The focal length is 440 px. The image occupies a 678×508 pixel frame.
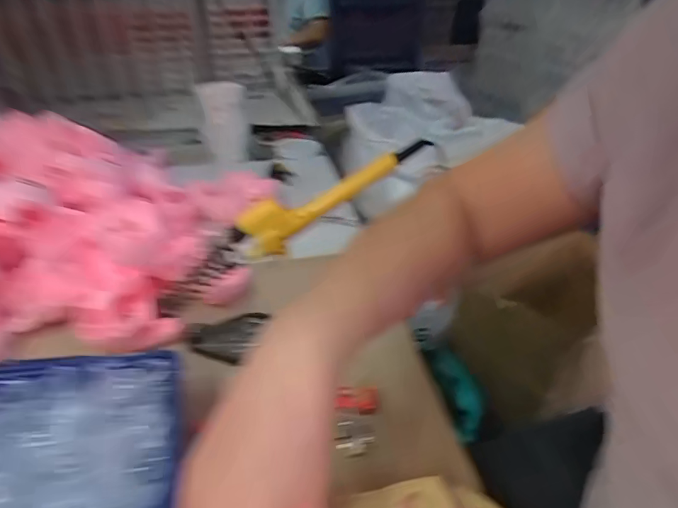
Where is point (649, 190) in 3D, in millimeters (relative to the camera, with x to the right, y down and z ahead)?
(164, -34, 231)

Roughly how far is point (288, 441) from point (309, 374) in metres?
0.030

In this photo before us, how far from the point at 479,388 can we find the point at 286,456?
0.670 metres

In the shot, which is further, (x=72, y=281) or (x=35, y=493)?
(x=72, y=281)

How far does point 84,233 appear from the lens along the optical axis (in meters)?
0.474

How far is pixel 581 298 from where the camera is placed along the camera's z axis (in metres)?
0.820

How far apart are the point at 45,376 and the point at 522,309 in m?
0.766

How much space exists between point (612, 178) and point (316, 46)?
8.333 feet

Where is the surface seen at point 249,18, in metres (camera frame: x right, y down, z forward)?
(-0.269, -0.709, 1.318)

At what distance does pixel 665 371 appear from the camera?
0.215m

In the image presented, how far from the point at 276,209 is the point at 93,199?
289 mm

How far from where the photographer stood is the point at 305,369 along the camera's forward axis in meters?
0.204

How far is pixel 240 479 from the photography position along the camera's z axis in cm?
18.3

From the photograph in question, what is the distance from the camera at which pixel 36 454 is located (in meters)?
0.274

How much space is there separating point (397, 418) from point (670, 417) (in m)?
0.190

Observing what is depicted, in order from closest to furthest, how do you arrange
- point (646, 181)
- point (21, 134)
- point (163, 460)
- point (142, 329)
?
point (646, 181)
point (163, 460)
point (142, 329)
point (21, 134)

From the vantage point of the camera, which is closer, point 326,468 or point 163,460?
point 326,468

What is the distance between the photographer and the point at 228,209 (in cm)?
67.9

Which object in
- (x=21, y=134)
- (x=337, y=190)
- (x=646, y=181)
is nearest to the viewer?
(x=646, y=181)

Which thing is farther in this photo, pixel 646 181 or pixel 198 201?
pixel 198 201

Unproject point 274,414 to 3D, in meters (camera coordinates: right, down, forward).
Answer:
(-0.029, 0.072, 0.195)

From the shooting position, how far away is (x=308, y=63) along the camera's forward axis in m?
2.470

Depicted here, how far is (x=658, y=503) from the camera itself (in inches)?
9.01
